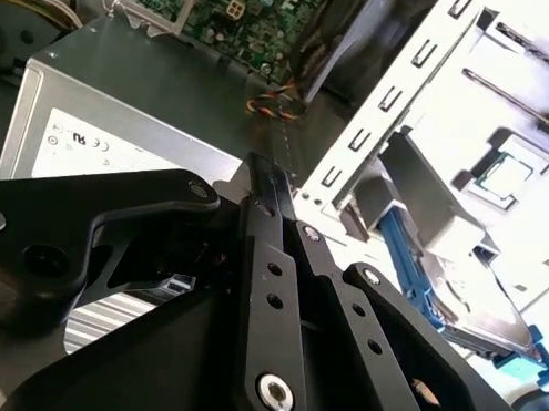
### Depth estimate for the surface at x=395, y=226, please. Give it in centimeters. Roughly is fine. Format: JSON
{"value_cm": 36}

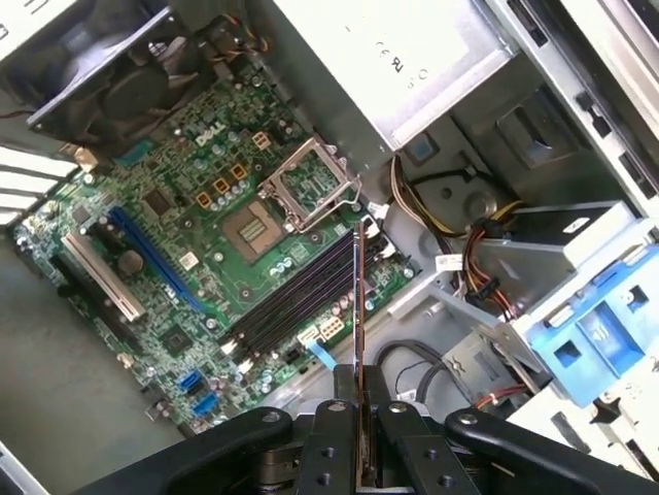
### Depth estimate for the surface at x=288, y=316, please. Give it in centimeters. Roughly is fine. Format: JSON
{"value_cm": 34}

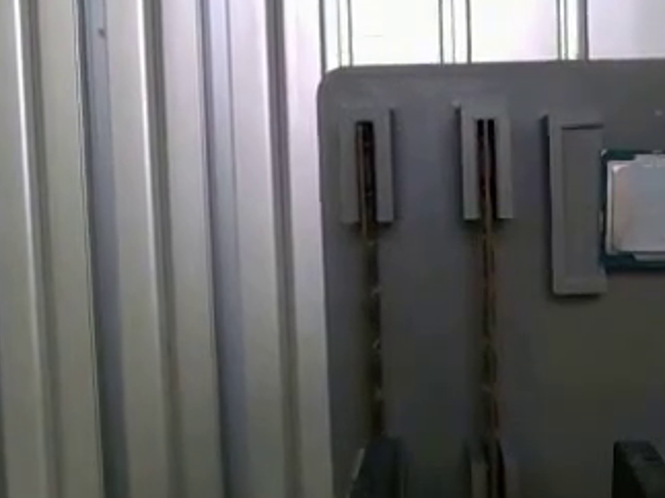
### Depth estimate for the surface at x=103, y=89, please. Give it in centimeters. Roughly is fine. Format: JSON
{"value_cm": 28}

